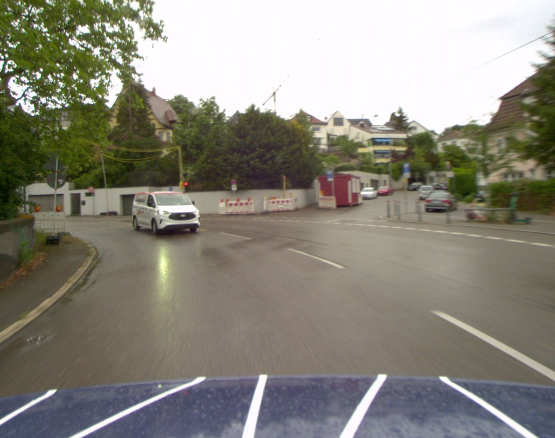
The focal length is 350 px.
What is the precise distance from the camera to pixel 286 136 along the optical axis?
32.1m

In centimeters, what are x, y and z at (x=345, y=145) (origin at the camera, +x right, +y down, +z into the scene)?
(1423, -1593, 7505)

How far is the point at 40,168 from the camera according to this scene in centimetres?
1429

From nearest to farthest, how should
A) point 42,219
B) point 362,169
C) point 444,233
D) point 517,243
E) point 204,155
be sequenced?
point 517,243 → point 444,233 → point 42,219 → point 204,155 → point 362,169

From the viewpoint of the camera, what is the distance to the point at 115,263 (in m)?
9.75

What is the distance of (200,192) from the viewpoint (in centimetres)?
3139

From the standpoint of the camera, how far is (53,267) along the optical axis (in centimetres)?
857

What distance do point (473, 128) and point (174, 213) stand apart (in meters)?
13.6

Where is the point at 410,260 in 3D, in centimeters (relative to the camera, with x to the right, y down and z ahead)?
(310, 96, 848)

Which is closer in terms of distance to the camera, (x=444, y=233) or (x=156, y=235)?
(x=444, y=233)

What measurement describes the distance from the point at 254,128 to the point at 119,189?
1520 centimetres

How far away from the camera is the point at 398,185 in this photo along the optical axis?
6733cm

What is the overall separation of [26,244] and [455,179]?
4164 cm

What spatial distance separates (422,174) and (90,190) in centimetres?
6294

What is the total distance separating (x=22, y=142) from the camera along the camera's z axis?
42.6 feet

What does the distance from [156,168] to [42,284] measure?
30072 mm

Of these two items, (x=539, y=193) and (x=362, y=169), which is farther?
(x=362, y=169)

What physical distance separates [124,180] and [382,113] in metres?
24.9

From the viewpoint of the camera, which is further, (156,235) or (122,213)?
(122,213)

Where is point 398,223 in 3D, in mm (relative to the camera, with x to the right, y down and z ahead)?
(5514, 160, 16549)

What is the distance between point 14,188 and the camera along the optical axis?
455 inches

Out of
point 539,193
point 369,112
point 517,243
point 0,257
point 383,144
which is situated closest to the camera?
point 0,257

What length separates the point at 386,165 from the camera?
64202 mm
